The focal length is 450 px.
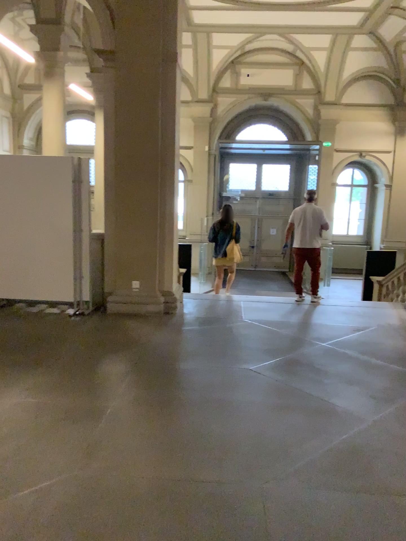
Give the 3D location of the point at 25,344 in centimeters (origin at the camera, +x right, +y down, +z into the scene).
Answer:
(-173, 73, 436)

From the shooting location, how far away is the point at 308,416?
3152 millimetres

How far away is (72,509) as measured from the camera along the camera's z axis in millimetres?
2158

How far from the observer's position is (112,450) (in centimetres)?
266

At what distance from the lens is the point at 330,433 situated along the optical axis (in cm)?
294

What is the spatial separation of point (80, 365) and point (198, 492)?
1962 millimetres

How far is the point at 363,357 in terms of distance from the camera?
434cm

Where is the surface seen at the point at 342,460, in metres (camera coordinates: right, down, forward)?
(0.81, 1.12, 2.63)

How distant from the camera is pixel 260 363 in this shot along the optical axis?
13.6 feet

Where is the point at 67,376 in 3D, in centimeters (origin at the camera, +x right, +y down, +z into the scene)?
(-112, 88, 370)

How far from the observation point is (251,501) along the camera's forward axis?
2.25 meters

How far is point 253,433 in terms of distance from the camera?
2.90 metres

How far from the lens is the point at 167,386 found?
357 cm

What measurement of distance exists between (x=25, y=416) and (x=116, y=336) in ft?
5.95

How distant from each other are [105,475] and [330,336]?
3.23m

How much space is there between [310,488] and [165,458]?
0.82 meters
